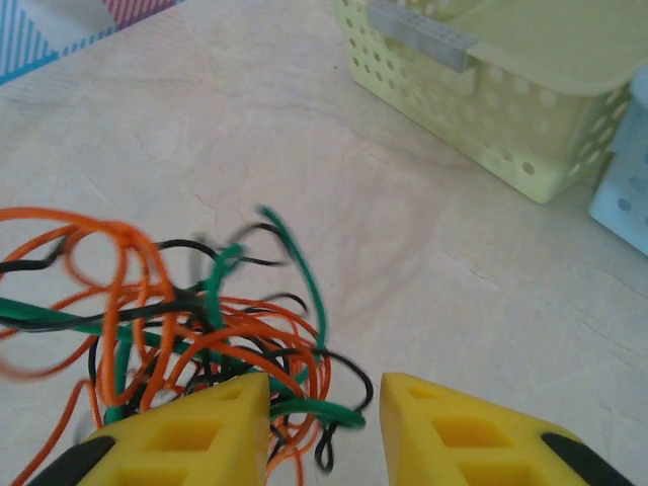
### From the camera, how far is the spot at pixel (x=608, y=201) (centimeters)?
19.7 centimeters

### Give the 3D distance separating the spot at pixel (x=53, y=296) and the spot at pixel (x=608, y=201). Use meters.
0.328 meters

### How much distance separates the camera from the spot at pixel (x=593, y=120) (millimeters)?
175 millimeters

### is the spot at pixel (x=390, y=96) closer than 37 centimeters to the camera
yes

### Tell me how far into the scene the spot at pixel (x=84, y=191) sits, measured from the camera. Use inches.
12.4 inches

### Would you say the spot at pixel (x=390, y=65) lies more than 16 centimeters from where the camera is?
yes

